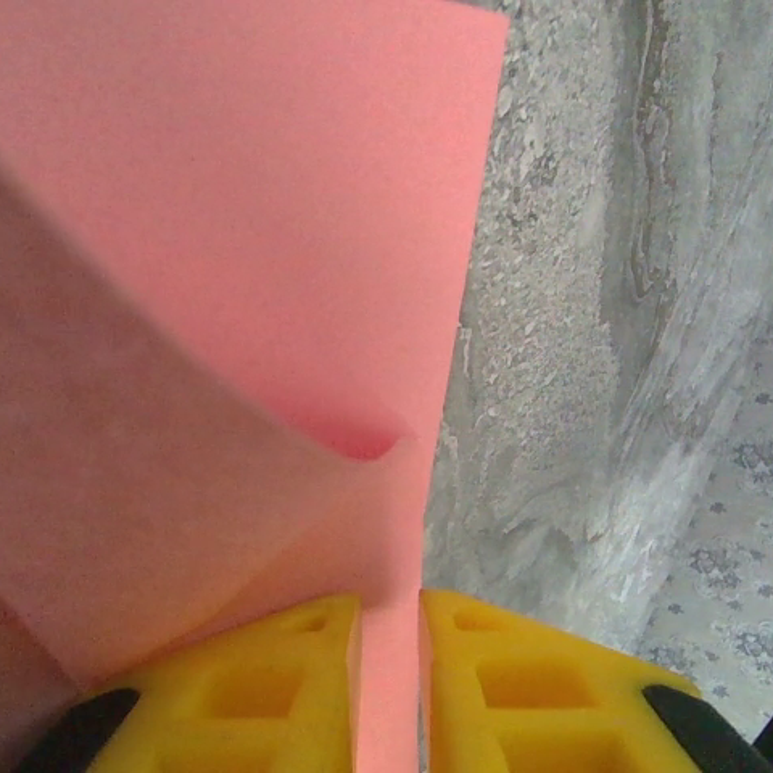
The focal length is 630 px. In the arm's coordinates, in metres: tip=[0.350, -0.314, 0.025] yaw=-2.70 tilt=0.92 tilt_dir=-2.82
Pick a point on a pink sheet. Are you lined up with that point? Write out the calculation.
Pink sheet: at (263, 168)
Where the gripper would land if it went straight down: (331, 590)
Offset right in the image ≈ -0.005 m
Offset up in the image ≈ 0.064 m
Image right, in the arm's axes = (cos(yaw), sin(yaw)) = (cos(-2.70), sin(-2.70)) = (-0.904, -0.427)
Image up, in the arm's axes = (-sin(yaw), cos(yaw)) = (0.427, -0.904)
Move = offset right × image right + offset up × image up = -0.005 × (-0.904, -0.427) + 0.064 × (0.427, -0.904) = (0.032, -0.056) m
Target = tip + move = (0.350, -0.314) + (0.032, -0.056) = (0.382, -0.370) m
Distance to move = √(0.032² + (-0.056)²) = 0.064 m
Lined up (within 0.02 m)? 0.064 ≥ 0.02, so no
